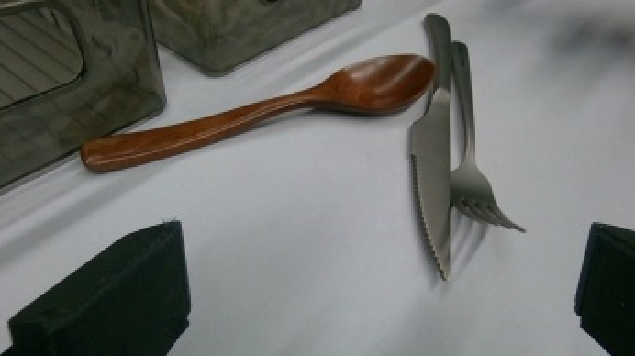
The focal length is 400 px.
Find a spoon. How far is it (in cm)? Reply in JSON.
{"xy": [377, 85], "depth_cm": 21.3}
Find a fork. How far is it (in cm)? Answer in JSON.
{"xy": [472, 195], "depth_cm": 19.2}
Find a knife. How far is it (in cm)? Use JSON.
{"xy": [432, 127], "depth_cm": 21.9}
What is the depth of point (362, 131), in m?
0.214
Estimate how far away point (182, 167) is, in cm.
17.9
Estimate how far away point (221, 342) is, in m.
0.136
